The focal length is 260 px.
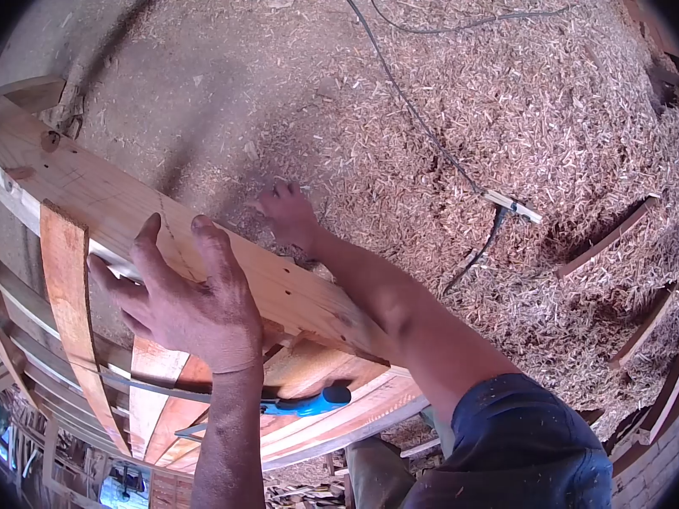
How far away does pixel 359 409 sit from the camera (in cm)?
50.9

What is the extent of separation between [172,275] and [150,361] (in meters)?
0.18

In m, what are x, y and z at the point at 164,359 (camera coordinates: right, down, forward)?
(-0.214, 0.127, 0.245)

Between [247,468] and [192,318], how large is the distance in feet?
0.48

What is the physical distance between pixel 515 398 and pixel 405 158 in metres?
0.51

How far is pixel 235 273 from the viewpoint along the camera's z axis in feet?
0.61

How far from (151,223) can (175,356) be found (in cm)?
16.2

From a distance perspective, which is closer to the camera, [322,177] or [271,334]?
[271,334]

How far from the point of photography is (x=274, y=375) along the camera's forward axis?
0.29 meters

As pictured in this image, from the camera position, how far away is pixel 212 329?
17.4cm

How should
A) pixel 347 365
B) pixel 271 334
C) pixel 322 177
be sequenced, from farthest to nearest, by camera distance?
1. pixel 322 177
2. pixel 347 365
3. pixel 271 334

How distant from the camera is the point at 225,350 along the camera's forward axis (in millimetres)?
181

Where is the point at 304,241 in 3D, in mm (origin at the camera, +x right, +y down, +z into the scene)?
(-63, -24, 470)

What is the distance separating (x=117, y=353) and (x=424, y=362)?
529 mm

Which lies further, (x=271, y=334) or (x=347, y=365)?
(x=347, y=365)

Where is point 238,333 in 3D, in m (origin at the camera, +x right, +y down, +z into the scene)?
(-0.077, 0.061, 0.183)

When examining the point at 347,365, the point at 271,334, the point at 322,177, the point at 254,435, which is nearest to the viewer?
the point at 254,435

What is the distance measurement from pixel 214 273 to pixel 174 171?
465 mm

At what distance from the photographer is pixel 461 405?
7.17 inches

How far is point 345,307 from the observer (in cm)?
38.2

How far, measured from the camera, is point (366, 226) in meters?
0.63

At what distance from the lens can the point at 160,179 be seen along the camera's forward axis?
0.48 meters
